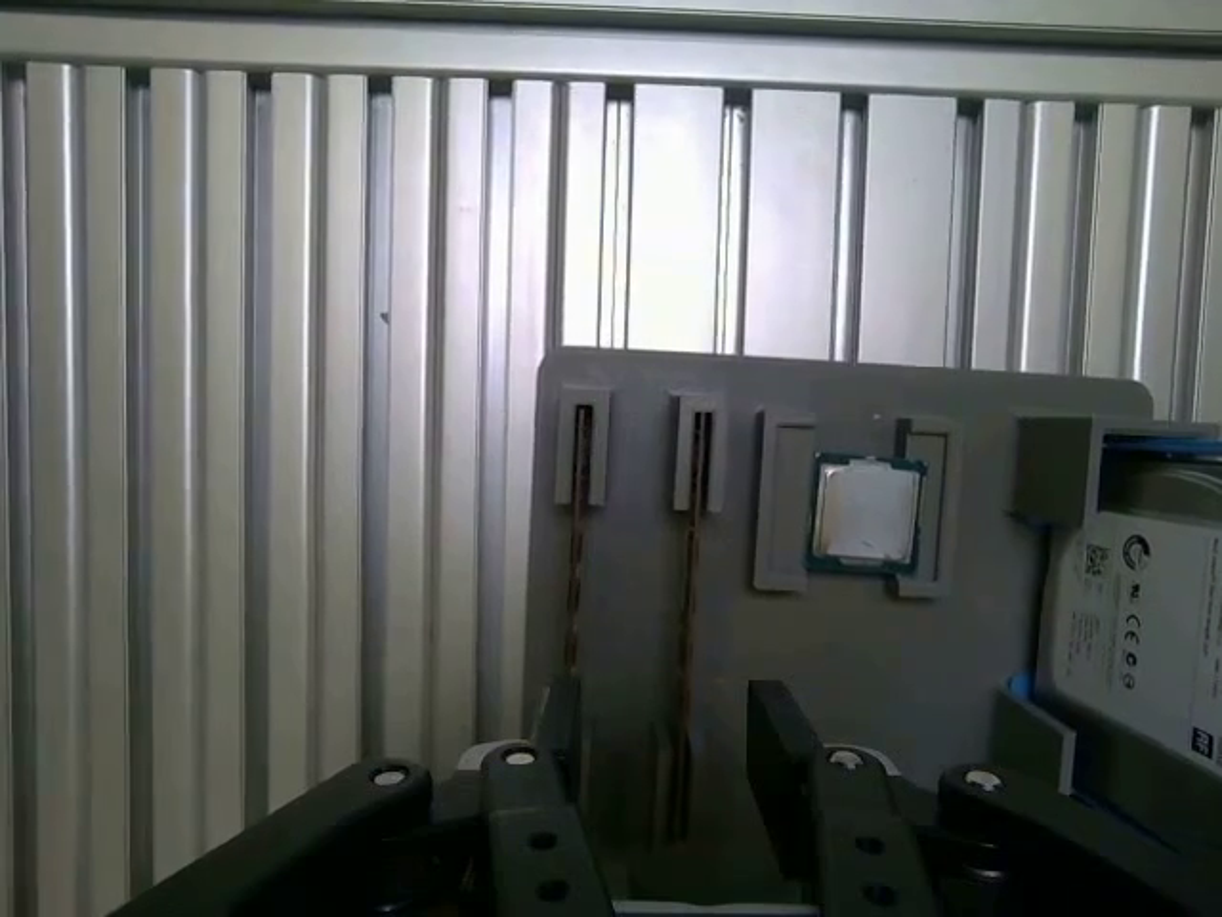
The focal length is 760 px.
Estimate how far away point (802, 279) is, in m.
0.25
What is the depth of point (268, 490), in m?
0.25
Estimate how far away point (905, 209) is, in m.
0.25
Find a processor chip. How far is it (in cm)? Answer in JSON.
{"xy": [867, 497], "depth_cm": 23.6}
